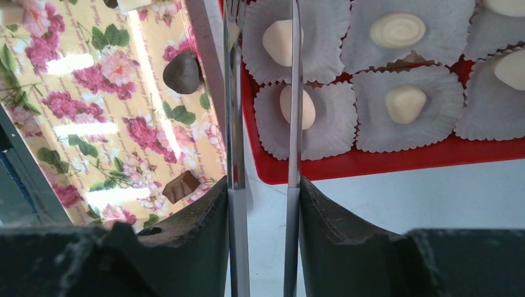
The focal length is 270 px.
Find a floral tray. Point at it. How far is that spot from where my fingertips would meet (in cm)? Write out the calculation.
Where the fingertips would meet: pixel (263, 181), depth ~ 14.9 cm
Floral tray: pixel (115, 133), depth ~ 27.4 cm
Ahead = object depth - fingertip depth = 27.4 - 14.9 = 12.5 cm
Right of the fingertips ~ -15.4 cm
Down from the fingertips ~ -3.4 cm
Total distance = sqrt(ahead**2 + right**2 + down**2) = sqrt(12.5**2 + (-15.4)**2 + (-3.4)**2) = 20.1 cm
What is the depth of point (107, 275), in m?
0.039
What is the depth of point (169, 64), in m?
0.223
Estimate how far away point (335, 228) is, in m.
0.076
